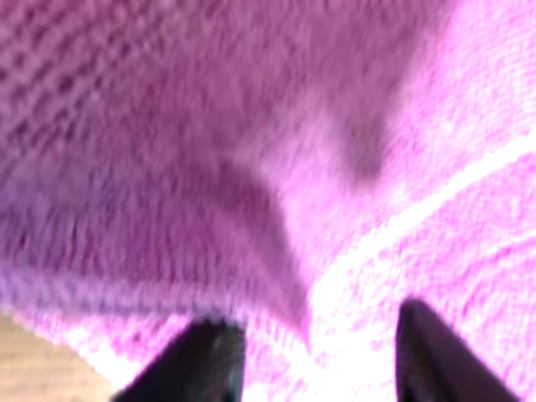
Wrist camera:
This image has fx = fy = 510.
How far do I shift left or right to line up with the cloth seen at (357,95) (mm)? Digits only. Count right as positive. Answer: 9
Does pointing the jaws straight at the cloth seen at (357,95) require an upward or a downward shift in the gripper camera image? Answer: up
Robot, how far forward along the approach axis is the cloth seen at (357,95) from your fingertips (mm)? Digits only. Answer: 24
